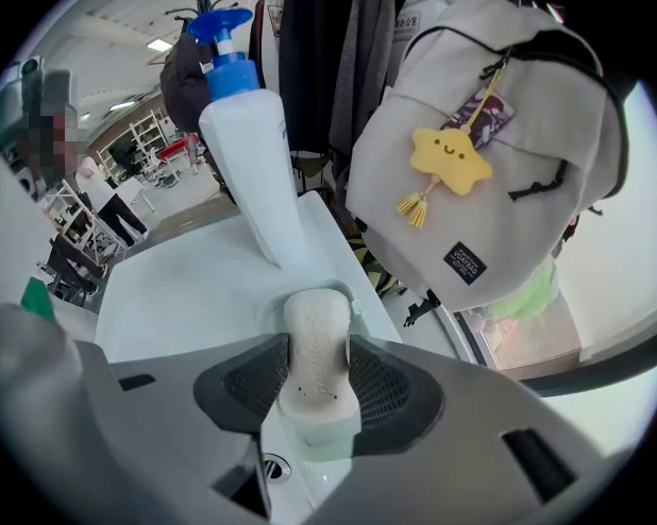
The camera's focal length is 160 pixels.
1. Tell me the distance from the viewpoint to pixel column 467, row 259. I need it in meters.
Around 0.148 m.
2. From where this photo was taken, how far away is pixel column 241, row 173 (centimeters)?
Looks like 8.0 cm.
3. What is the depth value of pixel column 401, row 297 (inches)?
Around 31.5 in.
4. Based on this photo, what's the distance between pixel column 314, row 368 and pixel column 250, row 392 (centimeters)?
Around 4.6 cm.
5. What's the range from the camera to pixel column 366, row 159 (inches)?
The camera is 7.4 in from pixel column 366, row 159.
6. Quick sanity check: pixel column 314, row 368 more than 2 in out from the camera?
yes
